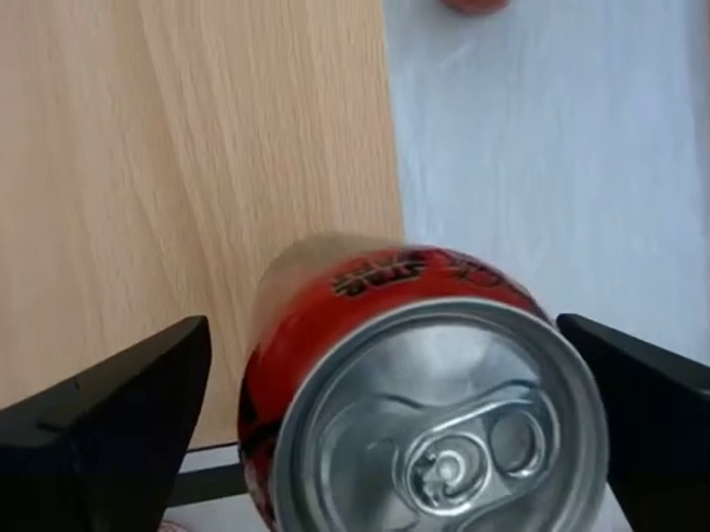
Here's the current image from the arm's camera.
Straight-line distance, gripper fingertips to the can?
~3.4 centimeters
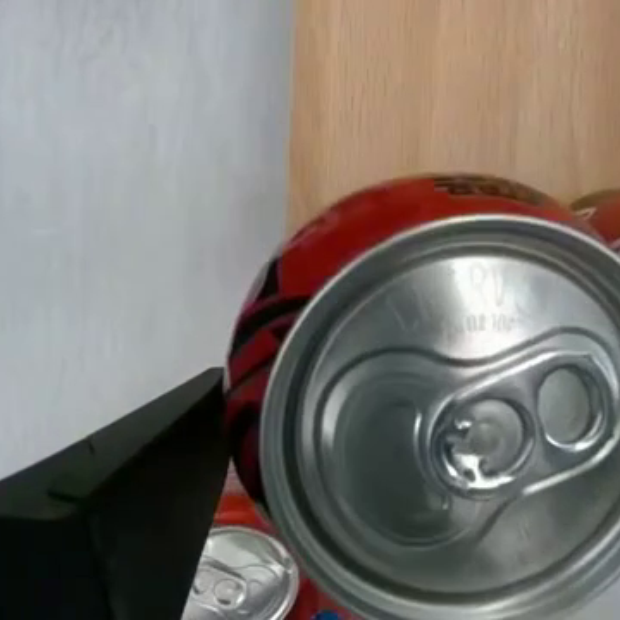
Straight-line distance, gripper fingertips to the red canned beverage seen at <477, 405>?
~3.7 centimeters
